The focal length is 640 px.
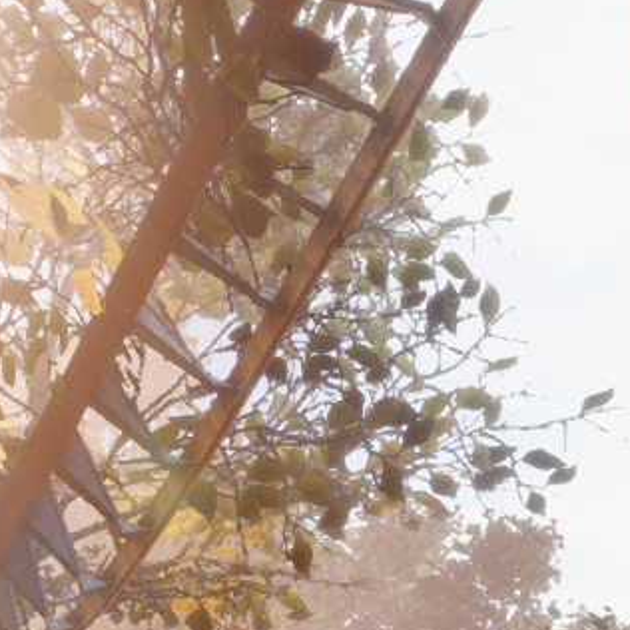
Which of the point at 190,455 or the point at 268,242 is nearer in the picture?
the point at 190,455

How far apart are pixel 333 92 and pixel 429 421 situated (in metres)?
4.38

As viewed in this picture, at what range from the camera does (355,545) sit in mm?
73088

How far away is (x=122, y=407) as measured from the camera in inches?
252

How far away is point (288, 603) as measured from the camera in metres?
13.5

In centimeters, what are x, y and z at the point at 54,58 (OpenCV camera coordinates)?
(-238, -233, 610)

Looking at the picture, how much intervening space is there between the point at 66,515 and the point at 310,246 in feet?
156

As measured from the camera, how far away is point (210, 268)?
19.2ft

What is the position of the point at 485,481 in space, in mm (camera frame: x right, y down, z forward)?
(3345, 3288, 12214)

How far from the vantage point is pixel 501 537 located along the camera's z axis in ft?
186

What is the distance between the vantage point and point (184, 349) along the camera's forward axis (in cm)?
614

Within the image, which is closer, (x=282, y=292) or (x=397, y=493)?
(x=282, y=292)

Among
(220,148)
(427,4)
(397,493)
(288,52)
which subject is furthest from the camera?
(397,493)

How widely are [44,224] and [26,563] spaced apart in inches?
177

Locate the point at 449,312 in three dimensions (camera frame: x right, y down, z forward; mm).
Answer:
(1497, -11, 7048)

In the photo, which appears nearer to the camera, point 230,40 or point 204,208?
point 230,40

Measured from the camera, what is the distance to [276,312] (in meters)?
5.82

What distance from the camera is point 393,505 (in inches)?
517

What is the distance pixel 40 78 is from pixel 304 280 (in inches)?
124

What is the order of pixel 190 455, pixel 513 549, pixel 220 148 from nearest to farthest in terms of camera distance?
pixel 220 148 → pixel 190 455 → pixel 513 549

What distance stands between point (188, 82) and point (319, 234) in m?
1.74

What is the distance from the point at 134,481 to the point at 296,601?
445 cm

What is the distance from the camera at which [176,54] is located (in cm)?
660
